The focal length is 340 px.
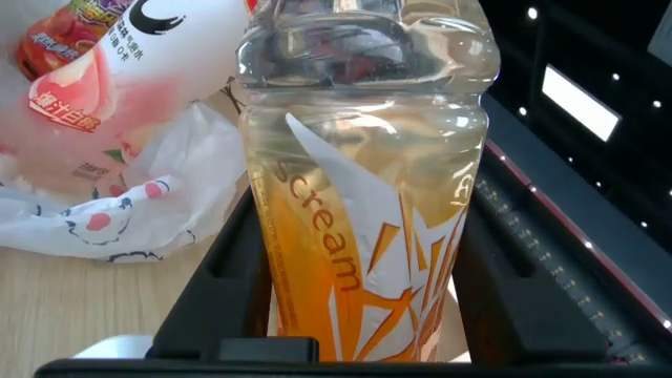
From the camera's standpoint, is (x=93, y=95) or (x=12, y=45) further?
(x=12, y=45)

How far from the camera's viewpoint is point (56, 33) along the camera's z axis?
0.248 meters

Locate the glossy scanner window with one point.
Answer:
(588,137)

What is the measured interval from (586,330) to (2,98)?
0.323m

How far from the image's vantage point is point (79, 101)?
18.3cm

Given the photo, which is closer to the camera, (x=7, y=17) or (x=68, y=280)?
(x=68, y=280)

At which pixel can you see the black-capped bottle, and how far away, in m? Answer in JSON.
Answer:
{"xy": [116, 72], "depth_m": 0.183}

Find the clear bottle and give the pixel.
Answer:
(366, 210)

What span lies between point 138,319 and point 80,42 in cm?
20.6

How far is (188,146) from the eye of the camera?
252 millimetres

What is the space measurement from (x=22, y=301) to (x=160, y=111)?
116 millimetres

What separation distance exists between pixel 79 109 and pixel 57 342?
0.392 ft

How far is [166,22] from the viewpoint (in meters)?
0.176

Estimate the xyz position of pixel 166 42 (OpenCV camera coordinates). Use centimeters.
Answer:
(-8.9, -7.8, 17.8)

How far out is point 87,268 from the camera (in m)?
0.198

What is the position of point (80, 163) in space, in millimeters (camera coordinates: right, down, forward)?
(-148, -16, 196)

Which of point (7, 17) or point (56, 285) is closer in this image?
point (56, 285)

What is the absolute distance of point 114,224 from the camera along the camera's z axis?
187 millimetres

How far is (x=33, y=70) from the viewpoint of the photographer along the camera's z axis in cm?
25.2

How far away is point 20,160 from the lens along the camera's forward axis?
17.7cm
